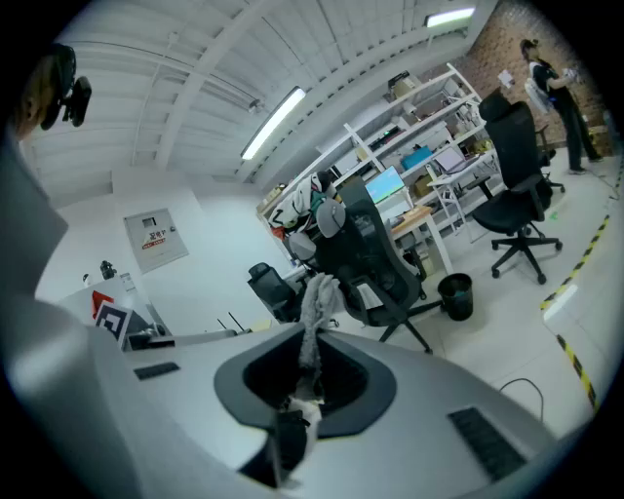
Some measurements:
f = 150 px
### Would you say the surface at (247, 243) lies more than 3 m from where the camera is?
No

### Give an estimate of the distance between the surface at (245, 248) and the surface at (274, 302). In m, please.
0.90 m

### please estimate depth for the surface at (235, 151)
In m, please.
2.09 m

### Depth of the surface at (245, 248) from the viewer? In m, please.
2.04 m

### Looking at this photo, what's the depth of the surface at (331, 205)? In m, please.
0.54 m

